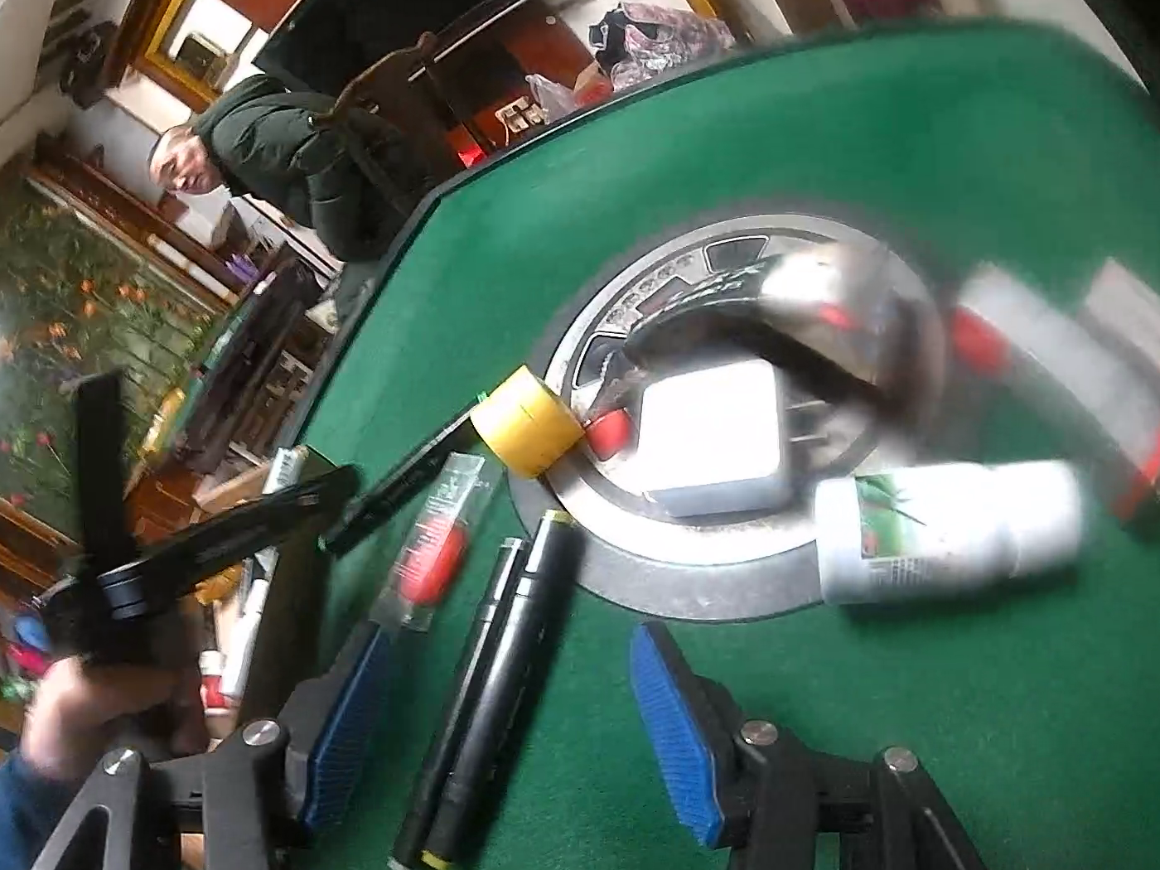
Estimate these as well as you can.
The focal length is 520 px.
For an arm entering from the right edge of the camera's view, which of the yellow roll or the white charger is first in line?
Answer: The white charger.
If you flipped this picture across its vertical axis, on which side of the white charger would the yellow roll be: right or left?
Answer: Right.
